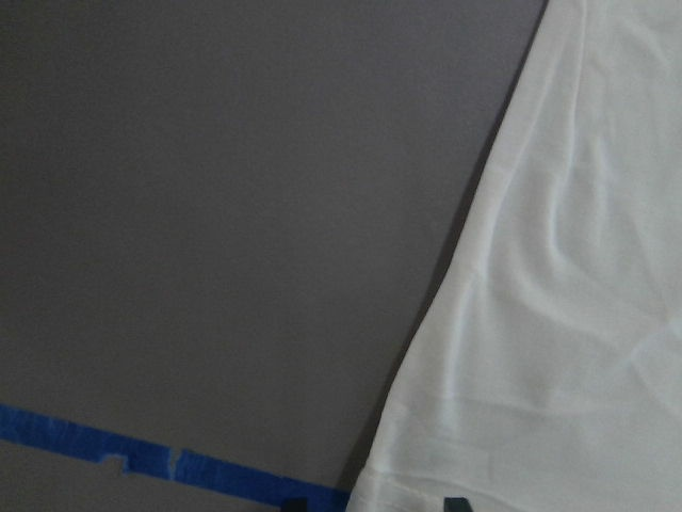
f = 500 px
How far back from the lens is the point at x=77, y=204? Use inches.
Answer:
Estimated at 5.6 in.
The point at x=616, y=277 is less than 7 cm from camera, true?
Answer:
no
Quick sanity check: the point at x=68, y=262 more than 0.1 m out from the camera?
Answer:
yes
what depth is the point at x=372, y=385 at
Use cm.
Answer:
Looks like 15.9 cm.
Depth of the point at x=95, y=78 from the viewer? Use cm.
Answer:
The point at x=95, y=78 sits about 13.9 cm away.
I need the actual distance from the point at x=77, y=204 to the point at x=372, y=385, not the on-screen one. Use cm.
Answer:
approx 10.4 cm
